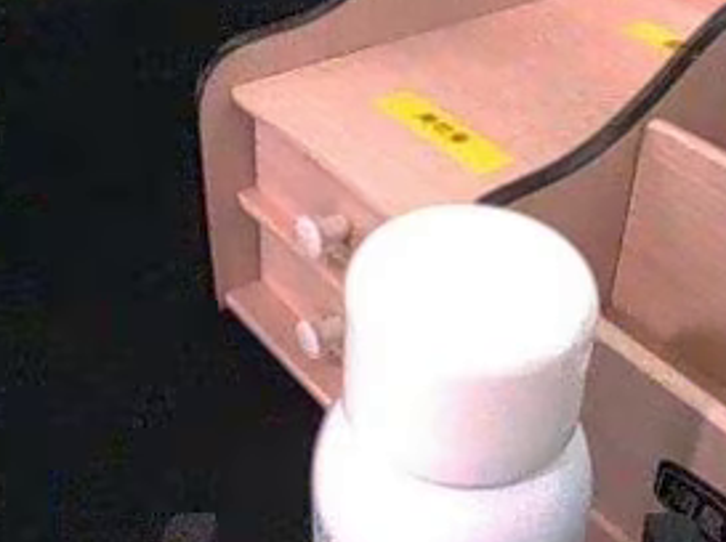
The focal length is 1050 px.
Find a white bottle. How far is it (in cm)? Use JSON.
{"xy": [450, 466], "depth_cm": 14.2}
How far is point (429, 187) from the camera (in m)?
0.277
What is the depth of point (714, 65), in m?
0.273
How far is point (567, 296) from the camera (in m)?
0.140
